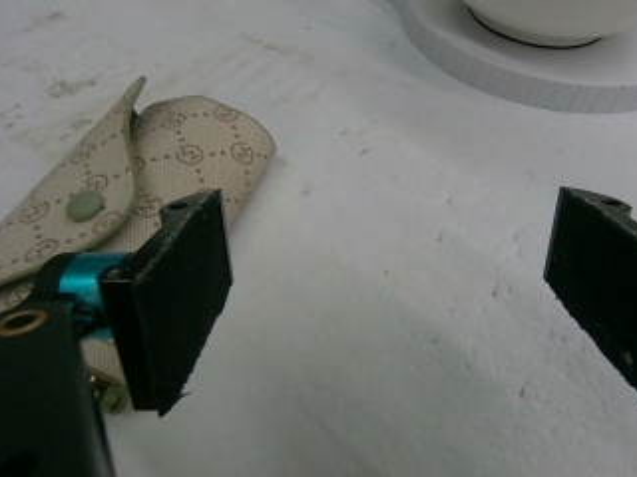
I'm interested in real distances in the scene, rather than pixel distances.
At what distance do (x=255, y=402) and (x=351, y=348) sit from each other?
1.26 inches

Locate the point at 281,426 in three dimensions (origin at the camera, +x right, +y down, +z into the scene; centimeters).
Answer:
(-1.0, 5.2, 12.1)

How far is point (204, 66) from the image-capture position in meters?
0.22

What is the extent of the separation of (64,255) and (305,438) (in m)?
0.08

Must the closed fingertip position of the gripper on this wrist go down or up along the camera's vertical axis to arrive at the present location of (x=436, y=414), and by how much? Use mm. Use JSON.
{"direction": "down", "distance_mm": 42}

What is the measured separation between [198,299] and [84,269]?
0.02m

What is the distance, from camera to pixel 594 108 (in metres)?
0.19

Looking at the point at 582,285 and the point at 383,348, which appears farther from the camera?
the point at 383,348

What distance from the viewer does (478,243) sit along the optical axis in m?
0.15

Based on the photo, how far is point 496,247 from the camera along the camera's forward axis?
0.501ft

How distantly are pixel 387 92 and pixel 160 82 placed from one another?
111 millimetres

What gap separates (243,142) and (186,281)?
84 millimetres

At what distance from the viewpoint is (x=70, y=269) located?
84mm

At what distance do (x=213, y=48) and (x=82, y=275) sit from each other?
7.31 inches

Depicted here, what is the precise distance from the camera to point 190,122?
15.6cm

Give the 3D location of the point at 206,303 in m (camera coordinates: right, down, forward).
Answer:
(-0.024, 0.014, 0.095)

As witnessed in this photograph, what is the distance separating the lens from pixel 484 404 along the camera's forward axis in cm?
12.1

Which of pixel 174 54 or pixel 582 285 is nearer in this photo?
pixel 582 285

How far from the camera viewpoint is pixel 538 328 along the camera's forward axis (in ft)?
0.44

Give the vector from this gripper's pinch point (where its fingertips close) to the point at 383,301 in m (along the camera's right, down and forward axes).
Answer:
(0.004, 0.012, 0.031)

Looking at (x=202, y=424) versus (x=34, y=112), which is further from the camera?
(x=34, y=112)

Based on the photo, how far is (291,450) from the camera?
0.384ft

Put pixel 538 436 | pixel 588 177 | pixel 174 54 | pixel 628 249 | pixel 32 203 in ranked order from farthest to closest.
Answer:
pixel 174 54
pixel 588 177
pixel 32 203
pixel 538 436
pixel 628 249

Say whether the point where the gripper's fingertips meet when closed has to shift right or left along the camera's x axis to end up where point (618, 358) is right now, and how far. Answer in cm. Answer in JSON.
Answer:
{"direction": "right", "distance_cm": 3.9}

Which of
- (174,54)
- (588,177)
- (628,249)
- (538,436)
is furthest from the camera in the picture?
(174,54)

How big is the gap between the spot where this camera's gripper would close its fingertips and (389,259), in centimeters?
4.1

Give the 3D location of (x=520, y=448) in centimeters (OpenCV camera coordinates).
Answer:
(5.5, 5.8, 11.4)
